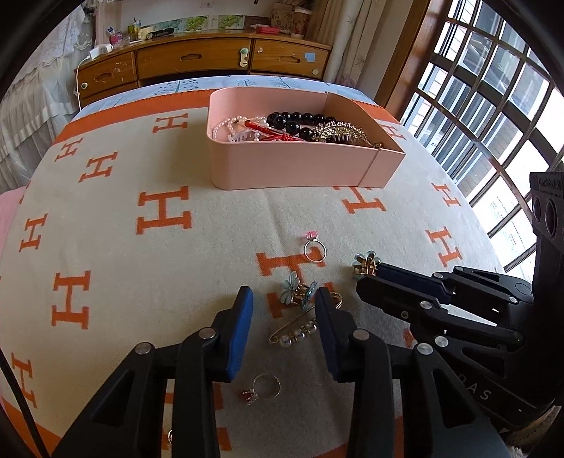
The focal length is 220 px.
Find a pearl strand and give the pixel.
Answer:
(227,123)

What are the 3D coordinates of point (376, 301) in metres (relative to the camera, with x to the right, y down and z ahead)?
(0.059, 0.038, 0.121)

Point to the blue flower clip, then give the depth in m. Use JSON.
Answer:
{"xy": [295, 291], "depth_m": 0.129}

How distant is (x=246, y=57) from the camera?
2.157 ft

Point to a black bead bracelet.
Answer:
(296, 120)

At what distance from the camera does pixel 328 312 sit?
0.310ft

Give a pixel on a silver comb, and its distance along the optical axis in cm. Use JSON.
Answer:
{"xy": [340, 132], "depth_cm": 21.0}

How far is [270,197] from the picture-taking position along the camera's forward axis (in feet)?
0.58

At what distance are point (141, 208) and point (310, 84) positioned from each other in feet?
1.40

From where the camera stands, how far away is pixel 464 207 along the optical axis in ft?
0.79

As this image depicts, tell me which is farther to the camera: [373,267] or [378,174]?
[378,174]

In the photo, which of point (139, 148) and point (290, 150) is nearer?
point (290, 150)

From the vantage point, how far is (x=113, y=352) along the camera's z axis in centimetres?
9.1

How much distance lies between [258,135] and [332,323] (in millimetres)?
162

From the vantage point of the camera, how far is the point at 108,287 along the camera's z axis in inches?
4.40

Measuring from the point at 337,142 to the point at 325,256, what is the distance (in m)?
0.13

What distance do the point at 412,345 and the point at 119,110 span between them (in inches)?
18.88

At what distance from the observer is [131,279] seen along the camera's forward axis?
119 mm

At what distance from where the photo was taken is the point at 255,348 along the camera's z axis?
113 millimetres

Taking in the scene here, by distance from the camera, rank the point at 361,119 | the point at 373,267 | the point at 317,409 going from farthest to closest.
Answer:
the point at 361,119 > the point at 373,267 > the point at 317,409

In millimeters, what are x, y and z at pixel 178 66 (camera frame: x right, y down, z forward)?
(-425, -719, 609)
